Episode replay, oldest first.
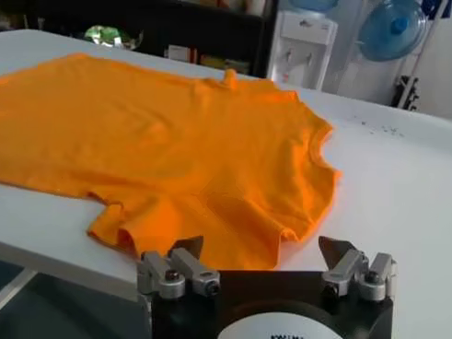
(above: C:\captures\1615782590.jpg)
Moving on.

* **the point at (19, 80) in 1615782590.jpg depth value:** 21 in.
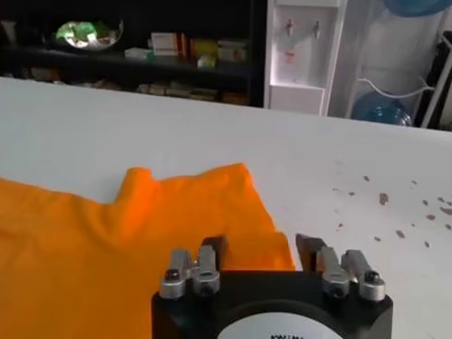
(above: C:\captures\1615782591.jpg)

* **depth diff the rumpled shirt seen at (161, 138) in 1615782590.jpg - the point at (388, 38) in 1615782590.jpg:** -36 in.
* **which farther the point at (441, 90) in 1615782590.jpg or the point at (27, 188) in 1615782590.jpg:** The point at (441, 90) in 1615782590.jpg.
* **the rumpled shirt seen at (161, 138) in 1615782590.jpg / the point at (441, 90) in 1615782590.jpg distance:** 76 in.
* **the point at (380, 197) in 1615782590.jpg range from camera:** 14 in.
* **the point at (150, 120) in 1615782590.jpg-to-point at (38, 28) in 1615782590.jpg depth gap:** 55 in.
